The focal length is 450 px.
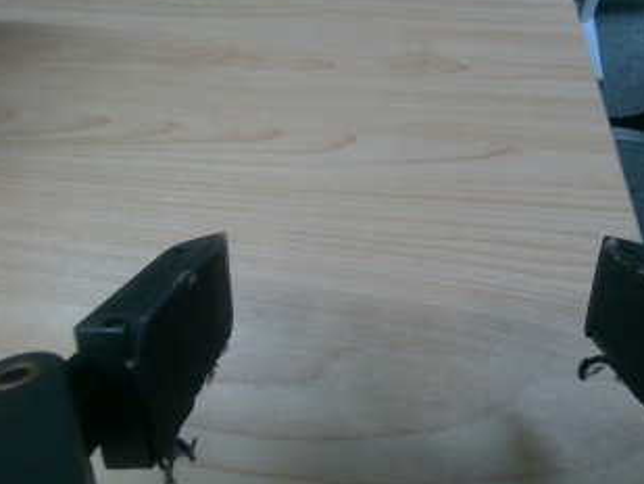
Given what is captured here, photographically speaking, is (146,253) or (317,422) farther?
(146,253)

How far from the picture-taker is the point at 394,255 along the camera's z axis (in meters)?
0.15

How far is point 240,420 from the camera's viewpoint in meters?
0.12

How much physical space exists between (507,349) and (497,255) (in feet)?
0.11

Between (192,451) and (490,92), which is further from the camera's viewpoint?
(490,92)

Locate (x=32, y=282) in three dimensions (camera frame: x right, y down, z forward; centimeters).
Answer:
(-9.8, 1.4, 16.3)

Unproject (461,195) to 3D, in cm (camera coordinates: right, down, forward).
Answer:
(5.3, -1.8, 16.9)

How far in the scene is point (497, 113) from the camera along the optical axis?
199 millimetres

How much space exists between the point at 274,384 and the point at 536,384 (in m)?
0.07

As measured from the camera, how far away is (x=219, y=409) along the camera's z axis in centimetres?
12.8

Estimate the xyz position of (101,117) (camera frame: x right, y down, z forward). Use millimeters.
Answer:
(-104, -59, 224)

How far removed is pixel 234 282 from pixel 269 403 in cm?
4.4

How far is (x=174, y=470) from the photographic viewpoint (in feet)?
0.39

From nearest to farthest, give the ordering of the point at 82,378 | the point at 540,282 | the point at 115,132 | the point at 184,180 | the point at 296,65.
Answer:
the point at 82,378, the point at 540,282, the point at 184,180, the point at 115,132, the point at 296,65

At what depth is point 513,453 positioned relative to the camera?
111 millimetres

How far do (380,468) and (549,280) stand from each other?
0.08 meters

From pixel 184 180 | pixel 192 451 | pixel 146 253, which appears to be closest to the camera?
pixel 192 451

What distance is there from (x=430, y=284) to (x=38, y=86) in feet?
0.75

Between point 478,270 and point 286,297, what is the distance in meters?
0.06

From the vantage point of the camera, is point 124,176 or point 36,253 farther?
point 124,176

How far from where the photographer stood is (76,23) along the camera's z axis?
29.2 cm

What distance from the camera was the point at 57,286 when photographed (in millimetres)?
161

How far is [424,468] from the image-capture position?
0.367ft
